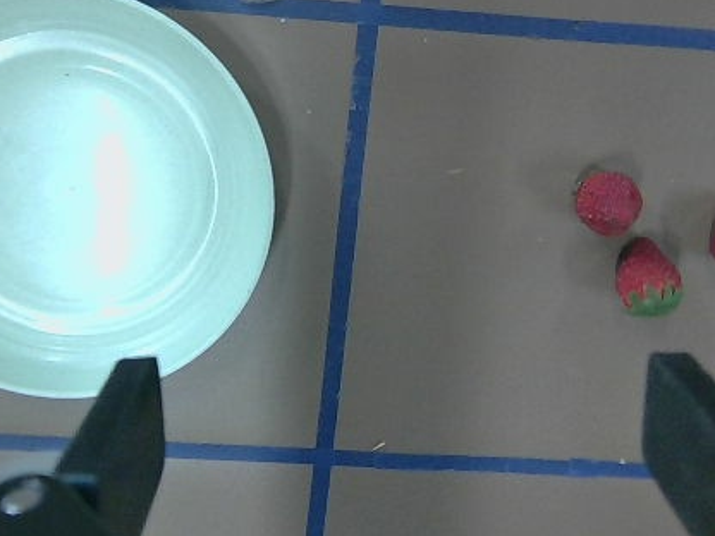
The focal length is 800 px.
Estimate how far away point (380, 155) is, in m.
0.40
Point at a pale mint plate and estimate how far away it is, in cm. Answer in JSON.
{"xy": [57, 177], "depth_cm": 39.1}
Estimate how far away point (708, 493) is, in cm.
11.8
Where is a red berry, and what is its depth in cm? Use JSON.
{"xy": [607, 198], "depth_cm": 38.6}
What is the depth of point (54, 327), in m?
0.41
